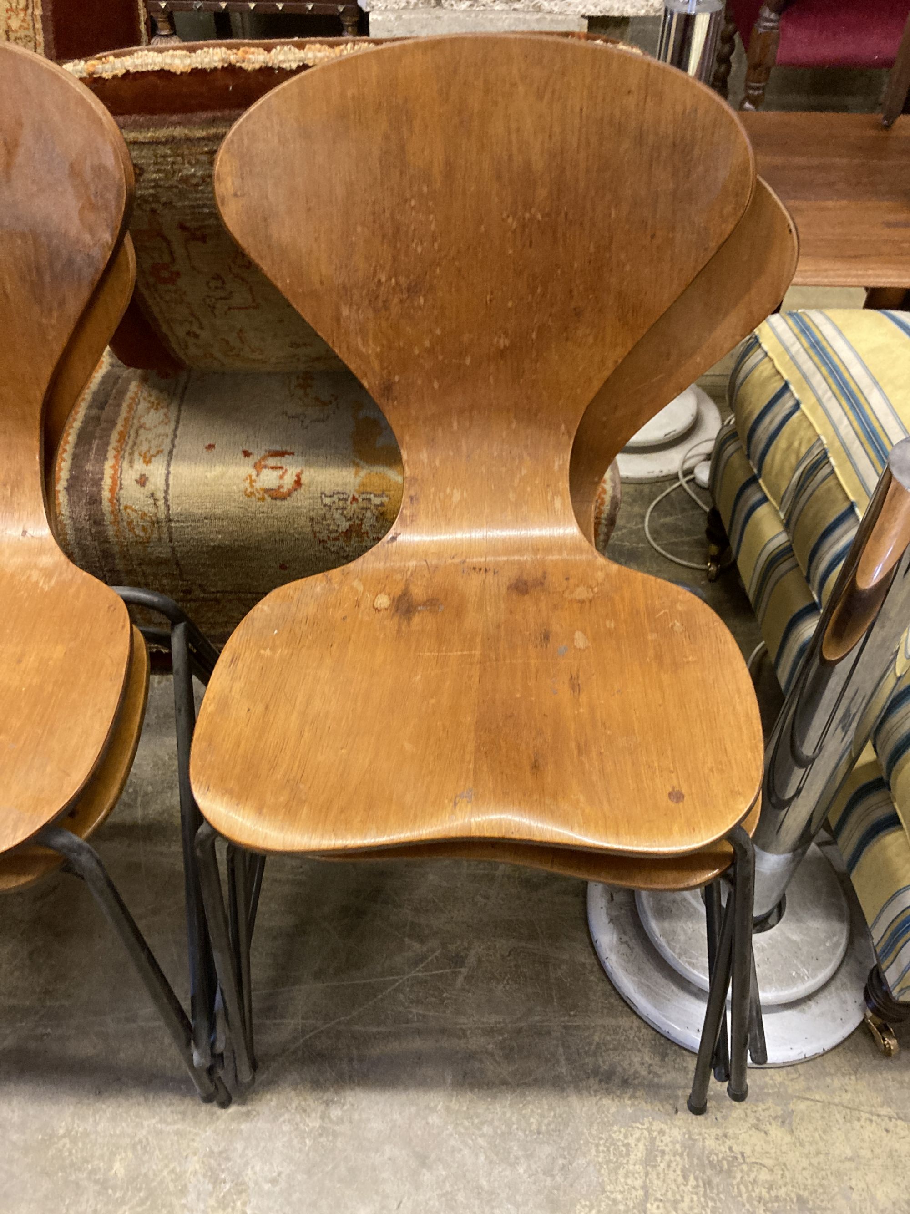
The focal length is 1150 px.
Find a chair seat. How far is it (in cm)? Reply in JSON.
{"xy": [477, 710], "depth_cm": 78.8}
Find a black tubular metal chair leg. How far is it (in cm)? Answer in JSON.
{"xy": [191, 816], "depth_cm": 89.4}
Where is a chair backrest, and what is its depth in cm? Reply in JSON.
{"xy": [487, 244], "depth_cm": 85.5}
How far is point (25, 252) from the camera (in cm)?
85.6
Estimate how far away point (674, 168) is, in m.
0.808
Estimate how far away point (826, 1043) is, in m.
0.976
